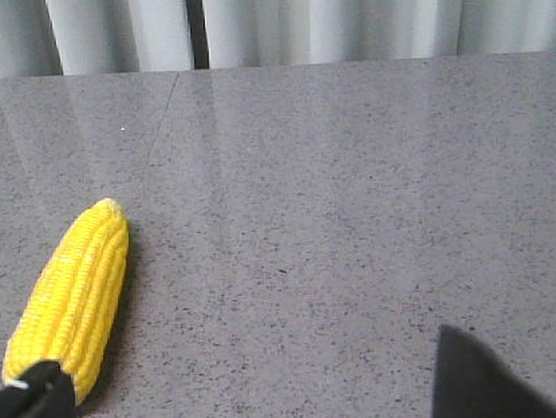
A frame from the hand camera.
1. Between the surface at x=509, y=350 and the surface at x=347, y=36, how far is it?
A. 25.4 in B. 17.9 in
B.
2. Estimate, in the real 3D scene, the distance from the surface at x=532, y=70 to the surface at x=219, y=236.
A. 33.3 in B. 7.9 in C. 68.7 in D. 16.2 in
D.
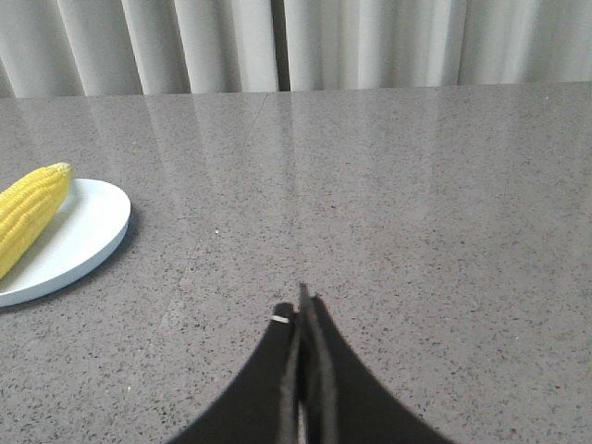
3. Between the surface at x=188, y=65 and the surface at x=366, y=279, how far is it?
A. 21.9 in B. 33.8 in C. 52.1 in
A.
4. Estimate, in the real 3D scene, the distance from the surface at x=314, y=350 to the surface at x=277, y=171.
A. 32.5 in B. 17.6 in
B.
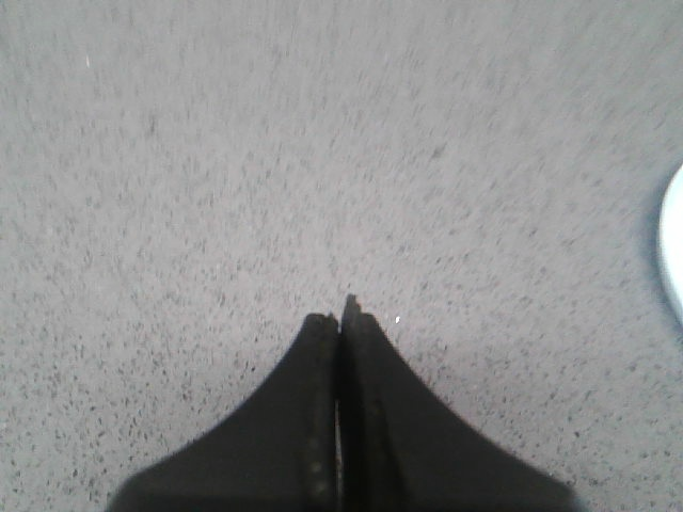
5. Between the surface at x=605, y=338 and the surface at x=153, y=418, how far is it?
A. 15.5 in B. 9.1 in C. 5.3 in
B.
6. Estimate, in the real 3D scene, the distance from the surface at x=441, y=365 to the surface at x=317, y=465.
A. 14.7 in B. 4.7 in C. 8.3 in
C.
